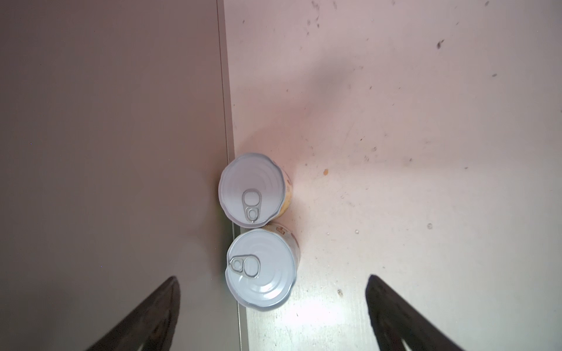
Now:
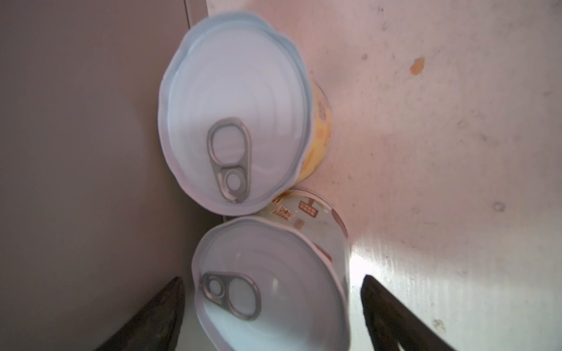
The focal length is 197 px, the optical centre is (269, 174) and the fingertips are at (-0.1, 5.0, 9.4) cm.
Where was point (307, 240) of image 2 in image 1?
[281, 238]
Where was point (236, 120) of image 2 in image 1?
[256, 189]
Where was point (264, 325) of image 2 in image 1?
[260, 279]
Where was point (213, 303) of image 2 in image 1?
[235, 271]
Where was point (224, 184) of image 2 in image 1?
[248, 214]
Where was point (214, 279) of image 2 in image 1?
[237, 260]
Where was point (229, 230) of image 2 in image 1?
[248, 234]
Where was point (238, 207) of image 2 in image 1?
[254, 224]
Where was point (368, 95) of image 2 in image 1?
[307, 181]
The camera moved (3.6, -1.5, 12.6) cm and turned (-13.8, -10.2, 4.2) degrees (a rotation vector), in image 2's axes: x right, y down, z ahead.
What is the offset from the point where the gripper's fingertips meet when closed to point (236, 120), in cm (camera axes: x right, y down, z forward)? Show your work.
In image 1: (256, 189)
Lens distortion: small
Corrected for the turn = (256, 189) rotated by (13.8, 10.2, -4.2) degrees = (291, 141)
Shift in x = 291 - 236 = 55 px
Pixels from centre = 291 - 269 = 22 px
Depth = (focal length × move right - pixels from centre × move ahead) / shift = (197 × 3.6 - 22 × 12.6) / 55 = (709.2 - 277.2) / 55 = 432 / 55 = 7.9 cm
Right of the camera ≈ -1.3 cm
Down from the camera ≈ -2.0 cm
From the fingertips = (right, down, depth) - fingertips = (-1.3, -2.0, 7.9) - (-0.1, 5.0, 9.4) = (-1.2, -7.0, -1.5) cm
Would closing now pinch that exact spot? no
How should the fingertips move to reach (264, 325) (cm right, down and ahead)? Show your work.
In image 1: (260, 279)
Lens distortion: small
Corrected for the turn = (260, 279) rotated by (13.8, 10.2, -4.2) degrees = (300, 224)
Shift in y = 224 - 325 = -101 px
Pixels from centre = 224 - 174 = 50 px
Depth = (focal length × move down - pixels from centre × move ahead) / shift = (197 × (-1.5) - 50 × 12.6) / (-101) = (-295.5 - 630) / (-101) = -925.5 / (-101) = 9.2 cm
Right of the camera ≈ -0.2 cm
Down from the camera ≈ 6.6 cm
From the fingertips = (right, down, depth) - fingertips = (-0.2, 6.6, 9.2) - (-0.1, 5.0, 9.4) = (-0.1, 1.6, -0.2) cm
Would closing now pinch that exact spot? maybe
